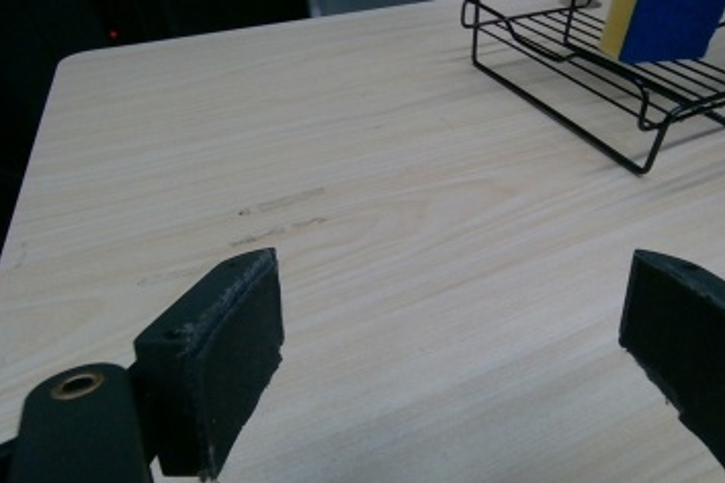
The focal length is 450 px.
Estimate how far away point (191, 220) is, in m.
0.251
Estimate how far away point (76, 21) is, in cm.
107.3
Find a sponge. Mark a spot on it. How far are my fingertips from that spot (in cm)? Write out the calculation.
Where the fingertips would meet: at (454, 271), depth ≈ 11.2 cm
Sponge: at (656, 29), depth ≈ 30.0 cm
Forward = object depth − fingertip depth = 30.0 − 11.2 = 18.8 cm
Right of the fingertips ≈ 15.6 cm
Down from the fingertips ≈ -15.4 cm
Straight-line distance = √(forward² + right² + down²) = √(18.8² + 15.6² + (-15.4)²) = 28.9 cm
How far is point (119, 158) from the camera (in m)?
0.296
